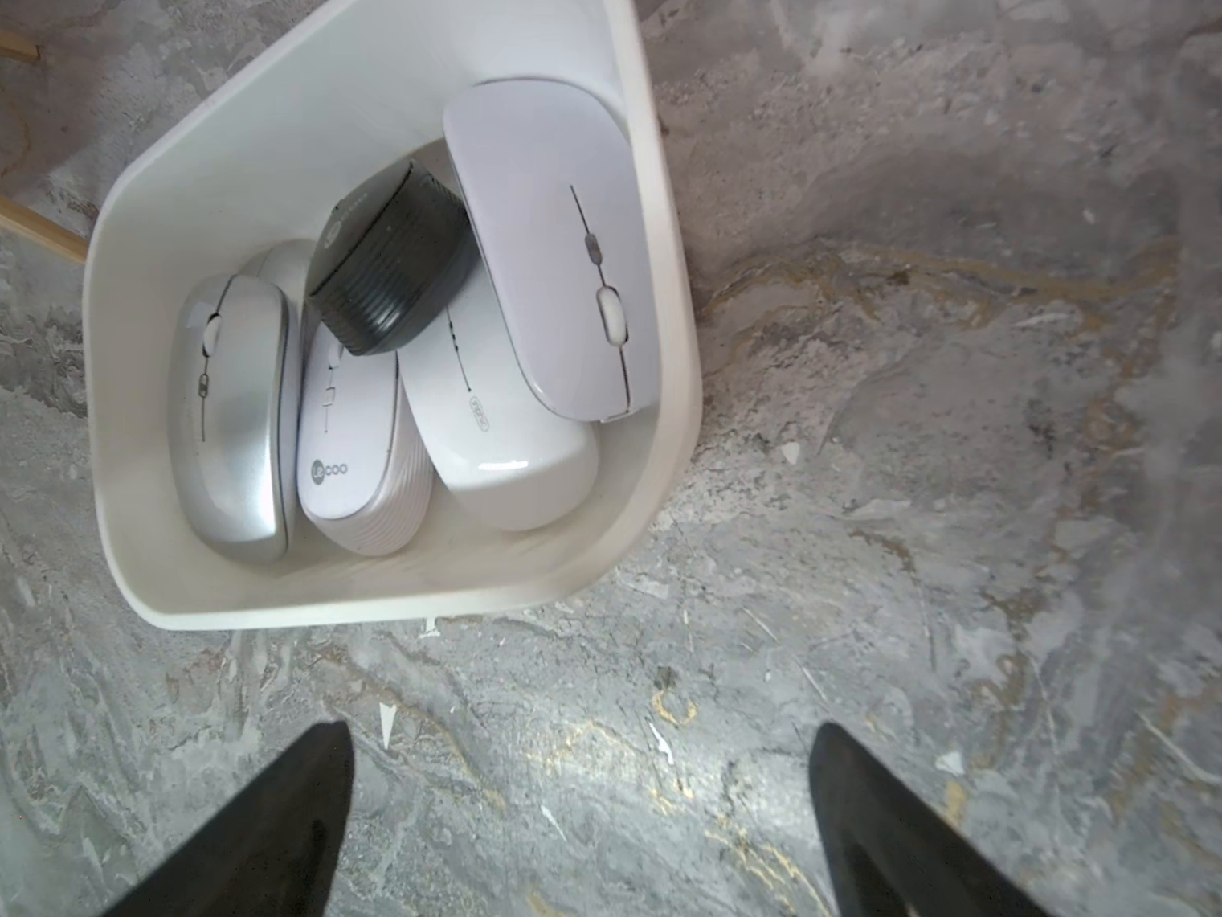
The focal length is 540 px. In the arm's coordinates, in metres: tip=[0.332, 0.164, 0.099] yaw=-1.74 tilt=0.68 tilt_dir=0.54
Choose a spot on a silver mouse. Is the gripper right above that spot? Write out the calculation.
Silver mouse: at (228, 419)
Going straight down, the gripper lands at: (709, 621)
Offset right in the picture: about -0.190 m
Offset up in the picture: about 0.062 m
Picture right, in the arm's axes = (cos(yaw), sin(yaw)) = (cos(-1.74), sin(-1.74)) = (-0.168, -0.986)
Picture up, in the arm's axes = (-sin(yaw), cos(yaw)) = (0.986, -0.168)
Move = offset right * picture right + offset up * picture up = -0.190 * (-0.168, -0.986) + 0.062 * (0.986, -0.168) = (0.093, 0.177) m
New position = tip + move = (0.332, 0.164) + (0.093, 0.177) = (0.425, 0.341) m
Distance to move = sqrt(0.093^2 + 0.177^2) = 0.200 m
Lined up (within 0.02 m)? 0.200 >= 0.02, so no
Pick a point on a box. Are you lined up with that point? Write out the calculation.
Box: at (673, 301)
Going straight down, the gripper lands at: (709, 621)
Offset right in the picture: about 0.010 m (measured parallel to the ground, though from here the point appears left of the landing spot)
Offset up in the picture: about 0.078 m
Picture right, in the arm's axes = (cos(yaw), sin(yaw)) = (cos(-1.74), sin(-1.74)) = (-0.168, -0.986)
Picture up, in the arm's axes = (-sin(yaw), cos(yaw)) = (0.986, -0.168)
Move = offset right * picture right + offset up * picture up = 0.010 * (-0.168, -0.986) + 0.078 * (0.986, -0.168) = (0.075, -0.023) m
New position = tip + move = (0.332, 0.164) + (0.075, -0.023) = (0.407, 0.141) m
Distance to move = sqrt(0.075^2 + (-0.023)^2) = 0.078 m
Lined up (within 0.02 m)? 0.078 >= 0.02, so no
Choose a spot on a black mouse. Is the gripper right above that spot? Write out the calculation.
Black mouse: at (386, 260)
Going straight down, the gripper lands at: (709, 621)
Offset right in the picture: about -0.081 m
Offset up in the picture: about 0.103 m
Picture right, in the arm's axes = (cos(yaw), sin(yaw)) = (cos(-1.74), sin(-1.74)) = (-0.168, -0.986)
Picture up, in the arm's axes = (-sin(yaw), cos(yaw)) = (0.986, -0.168)
Move = offset right * picture right + offset up * picture up = -0.081 * (-0.168, -0.986) + 0.103 * (0.986, -0.168) = (0.115, 0.063) m
New position = tip + move = (0.332, 0.164) + (0.115, 0.063) = (0.447, 0.227) m
Distance to move = sqrt(0.115^2 + 0.063^2) = 0.131 m
Lined up (within 0.02 m)? 0.131 >= 0.02, so no
